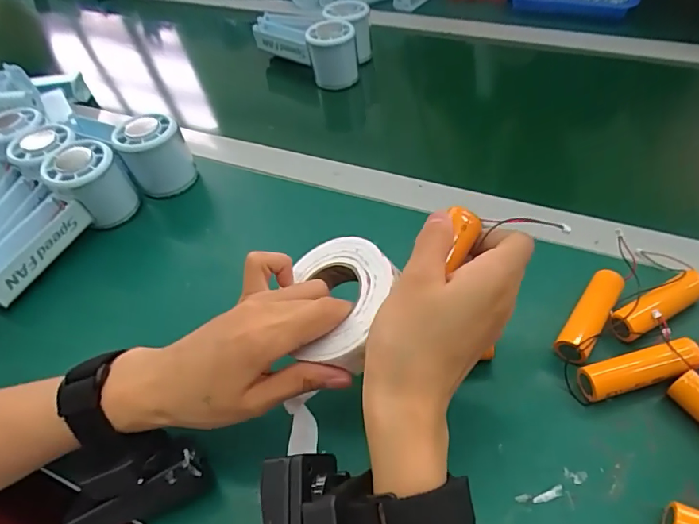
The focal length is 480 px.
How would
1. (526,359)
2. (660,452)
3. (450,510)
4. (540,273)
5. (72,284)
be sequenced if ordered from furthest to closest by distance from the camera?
(72,284)
(540,273)
(526,359)
(660,452)
(450,510)

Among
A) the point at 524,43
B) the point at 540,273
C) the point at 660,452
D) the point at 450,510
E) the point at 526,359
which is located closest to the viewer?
the point at 450,510

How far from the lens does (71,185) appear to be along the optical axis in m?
0.425

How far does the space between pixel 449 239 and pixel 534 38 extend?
1.666 ft

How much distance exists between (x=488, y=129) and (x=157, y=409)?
87.8 centimetres

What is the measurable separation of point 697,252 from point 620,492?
8.35 inches

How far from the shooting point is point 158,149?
0.473 meters

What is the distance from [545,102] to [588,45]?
0.960ft

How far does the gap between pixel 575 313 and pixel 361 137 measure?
798mm

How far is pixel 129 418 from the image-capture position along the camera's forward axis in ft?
0.851

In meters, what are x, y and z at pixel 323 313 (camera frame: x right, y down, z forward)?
(-0.012, 0.027, 0.251)

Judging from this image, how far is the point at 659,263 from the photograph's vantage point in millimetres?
342

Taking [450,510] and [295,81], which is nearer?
[450,510]

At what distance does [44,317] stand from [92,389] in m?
0.190

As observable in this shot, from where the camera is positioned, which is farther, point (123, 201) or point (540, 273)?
point (123, 201)

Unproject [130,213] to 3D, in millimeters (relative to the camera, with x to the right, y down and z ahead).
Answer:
(-202, -43, 473)

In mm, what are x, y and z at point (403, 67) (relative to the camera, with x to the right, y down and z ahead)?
(91, -313, 788)

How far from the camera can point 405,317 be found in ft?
0.679

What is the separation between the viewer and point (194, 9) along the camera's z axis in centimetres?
86.4

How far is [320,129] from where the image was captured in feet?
3.685

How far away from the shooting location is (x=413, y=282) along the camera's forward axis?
21.2 centimetres

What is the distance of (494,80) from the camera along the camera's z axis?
2.659ft

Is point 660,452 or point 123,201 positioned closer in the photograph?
point 660,452
